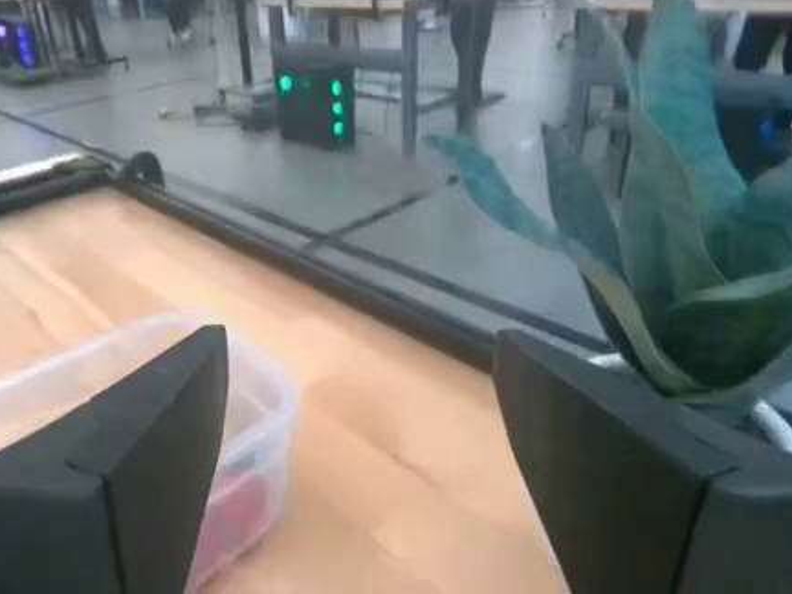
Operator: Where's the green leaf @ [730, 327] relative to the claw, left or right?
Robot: right
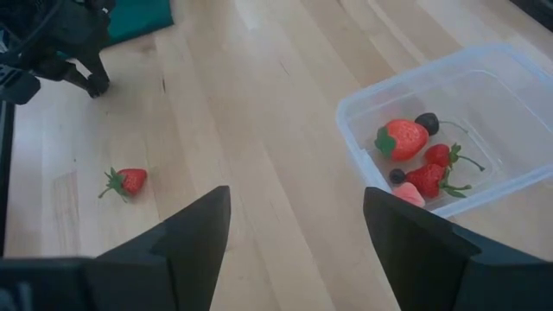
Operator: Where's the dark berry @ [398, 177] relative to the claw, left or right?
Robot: right
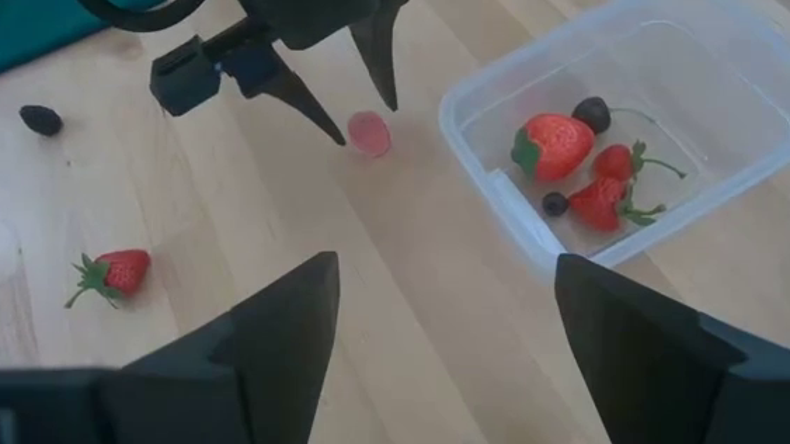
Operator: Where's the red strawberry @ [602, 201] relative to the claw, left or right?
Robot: right
